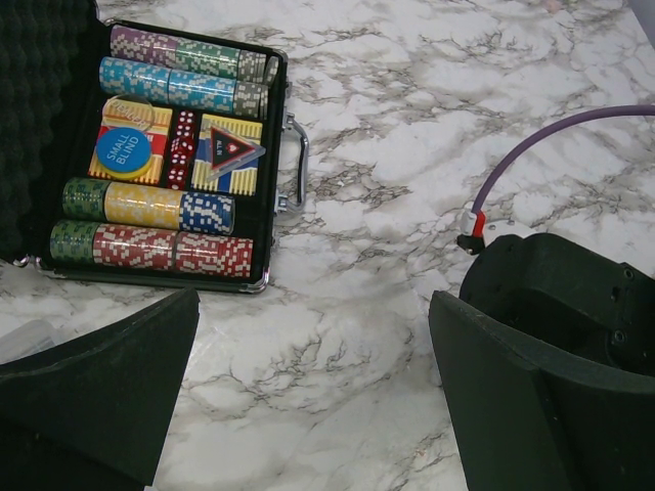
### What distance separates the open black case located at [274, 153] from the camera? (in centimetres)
44.2 centimetres

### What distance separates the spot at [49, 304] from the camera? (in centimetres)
37.4 centimetres

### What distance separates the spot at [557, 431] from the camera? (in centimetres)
6.6 centimetres

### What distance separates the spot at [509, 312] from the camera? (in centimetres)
22.0 centimetres

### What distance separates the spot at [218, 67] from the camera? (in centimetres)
44.9 centimetres

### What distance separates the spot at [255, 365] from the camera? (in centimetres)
39.8 centimetres

